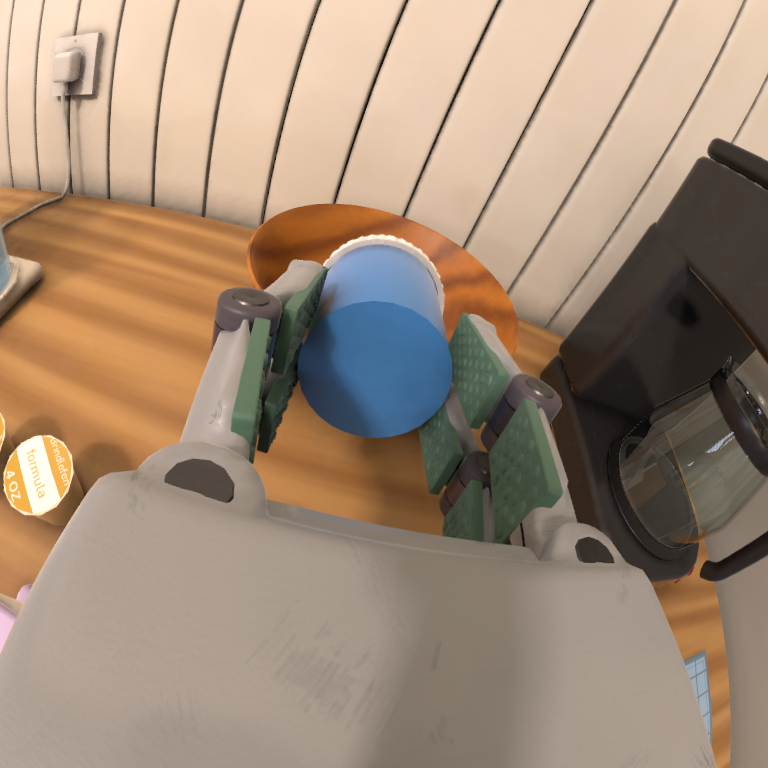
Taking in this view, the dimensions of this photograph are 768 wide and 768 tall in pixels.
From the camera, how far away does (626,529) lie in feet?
0.79

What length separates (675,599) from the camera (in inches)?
9.72

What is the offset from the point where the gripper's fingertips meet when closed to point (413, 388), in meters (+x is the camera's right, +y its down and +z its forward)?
(0.013, 0.007, -0.003)

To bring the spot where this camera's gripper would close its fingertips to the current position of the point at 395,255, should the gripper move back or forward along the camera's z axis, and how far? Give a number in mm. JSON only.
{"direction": "forward", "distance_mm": 33}

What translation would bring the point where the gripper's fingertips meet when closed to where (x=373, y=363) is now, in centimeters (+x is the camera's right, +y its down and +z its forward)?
(0.0, -0.1, -0.8)

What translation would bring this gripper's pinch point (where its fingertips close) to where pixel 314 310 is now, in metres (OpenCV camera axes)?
(-0.022, -0.021, 0.003)

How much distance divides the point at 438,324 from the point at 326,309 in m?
0.04

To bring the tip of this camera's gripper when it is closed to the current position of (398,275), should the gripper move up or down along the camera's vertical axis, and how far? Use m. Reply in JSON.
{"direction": "up", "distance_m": 0.036}

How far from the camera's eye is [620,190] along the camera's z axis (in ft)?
1.08

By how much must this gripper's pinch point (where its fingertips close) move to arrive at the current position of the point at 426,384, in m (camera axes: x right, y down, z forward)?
(0.017, 0.005, -0.004)

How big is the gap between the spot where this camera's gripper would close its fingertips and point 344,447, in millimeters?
138

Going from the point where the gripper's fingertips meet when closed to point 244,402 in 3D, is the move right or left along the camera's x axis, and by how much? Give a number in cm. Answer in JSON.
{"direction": "left", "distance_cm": 1.8}

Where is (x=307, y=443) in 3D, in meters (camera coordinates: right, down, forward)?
(-0.052, 0.041, 0.248)

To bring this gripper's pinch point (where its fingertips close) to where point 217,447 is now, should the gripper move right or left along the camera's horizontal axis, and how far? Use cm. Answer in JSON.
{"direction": "left", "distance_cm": 1.8}

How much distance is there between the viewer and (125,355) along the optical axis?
0.778ft

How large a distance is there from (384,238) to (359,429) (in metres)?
0.10

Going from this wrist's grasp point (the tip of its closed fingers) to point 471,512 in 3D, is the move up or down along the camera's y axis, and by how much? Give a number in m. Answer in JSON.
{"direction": "down", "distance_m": 0.039}

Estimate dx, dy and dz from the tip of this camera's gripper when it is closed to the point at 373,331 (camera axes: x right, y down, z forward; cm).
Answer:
(0.0, -1.1, -1.4)

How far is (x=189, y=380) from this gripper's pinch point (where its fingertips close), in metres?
0.18

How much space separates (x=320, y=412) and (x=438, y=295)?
0.09 metres
